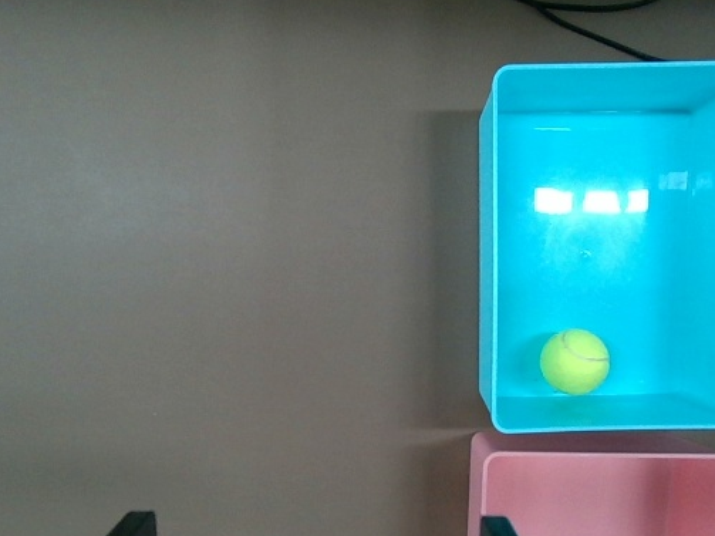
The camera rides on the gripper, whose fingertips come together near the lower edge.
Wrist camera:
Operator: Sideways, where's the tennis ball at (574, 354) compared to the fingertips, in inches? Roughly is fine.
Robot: 9 inches to the right
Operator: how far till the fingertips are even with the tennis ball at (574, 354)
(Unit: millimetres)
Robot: 365 millimetres
